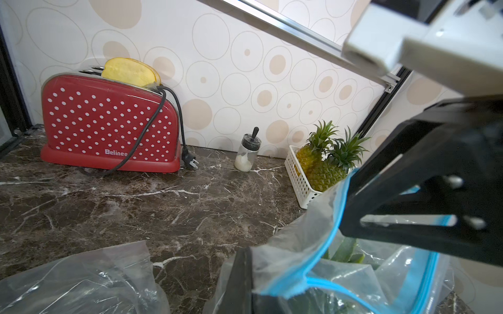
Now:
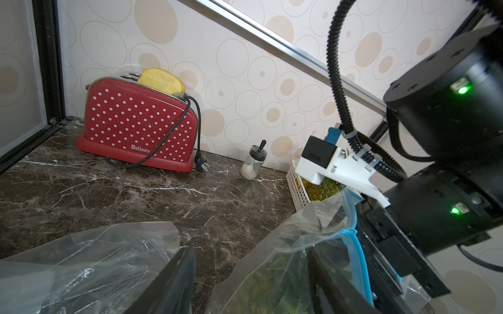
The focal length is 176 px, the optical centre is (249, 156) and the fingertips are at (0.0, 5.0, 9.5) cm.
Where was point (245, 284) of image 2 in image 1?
out of view
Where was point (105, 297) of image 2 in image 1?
out of view
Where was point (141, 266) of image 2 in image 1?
[110, 300]
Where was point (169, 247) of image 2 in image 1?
[140, 275]
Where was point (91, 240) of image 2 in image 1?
[36, 281]
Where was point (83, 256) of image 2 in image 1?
[26, 303]
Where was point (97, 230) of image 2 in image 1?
[44, 268]
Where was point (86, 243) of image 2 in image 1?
[29, 286]
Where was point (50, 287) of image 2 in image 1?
out of view
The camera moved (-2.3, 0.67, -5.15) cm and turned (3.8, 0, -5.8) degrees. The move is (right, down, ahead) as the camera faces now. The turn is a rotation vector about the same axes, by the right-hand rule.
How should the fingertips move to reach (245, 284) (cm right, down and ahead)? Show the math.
Same point in image 1: out of view, so can't triangulate
Depth ≈ 17.8 cm
Right of the camera ≈ -0.3 cm
Down from the camera ≈ 12.1 cm
Offset = (right, down, depth) - fingertips = (-0.3, 12.1, 17.8) - (0.0, 5.0, 9.5) = (-0.3, 7.1, 8.3) cm
Would the fingertips close on that exact spot? no
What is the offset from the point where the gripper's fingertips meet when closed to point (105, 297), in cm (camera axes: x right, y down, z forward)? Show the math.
Same point in image 1: out of view, so can't triangulate
Depth ≈ 20.0 cm
Right of the camera ≈ -16.4 cm
Down from the camera ≈ 15.1 cm
Offset = (right, down, depth) - fingertips = (-16.4, 15.1, 20.0) - (0.0, 5.0, 9.5) = (-16.4, 10.1, 10.5) cm
Would the fingertips close on that exact spot? no
